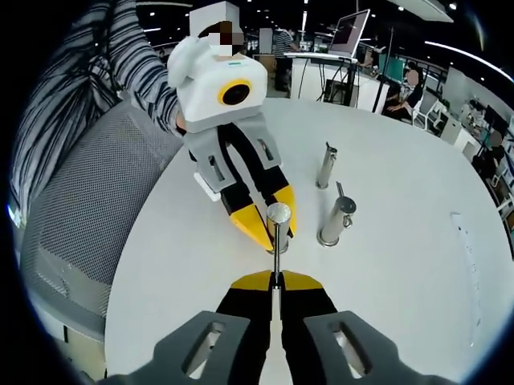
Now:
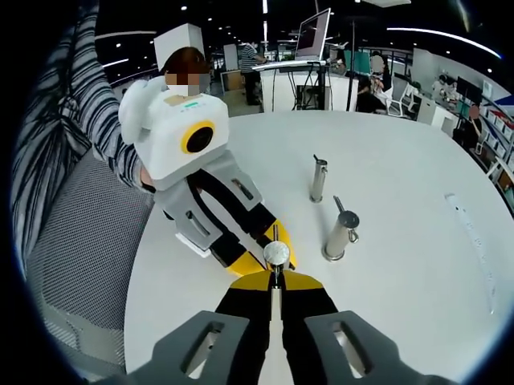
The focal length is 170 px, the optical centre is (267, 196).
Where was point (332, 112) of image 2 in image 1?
[355, 110]
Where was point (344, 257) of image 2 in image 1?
[338, 245]
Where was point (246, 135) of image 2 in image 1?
[267, 115]
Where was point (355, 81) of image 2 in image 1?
[385, 86]
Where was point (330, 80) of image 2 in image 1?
[360, 80]
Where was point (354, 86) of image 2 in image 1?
[384, 90]
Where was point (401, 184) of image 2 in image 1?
[408, 190]
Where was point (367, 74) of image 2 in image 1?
[398, 82]
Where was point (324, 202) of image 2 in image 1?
[328, 189]
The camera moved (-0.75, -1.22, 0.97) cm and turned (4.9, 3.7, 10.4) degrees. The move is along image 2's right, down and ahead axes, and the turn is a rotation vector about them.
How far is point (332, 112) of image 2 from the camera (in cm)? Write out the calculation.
Same point in image 1: (355, 110)
Lens distortion: too large to triangulate
Depth by eye ≈ 49.8 cm
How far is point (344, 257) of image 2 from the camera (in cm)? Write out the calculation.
Same point in image 1: (338, 245)
Lens distortion: too large to triangulate
Depth by eye ≈ 17.0 cm
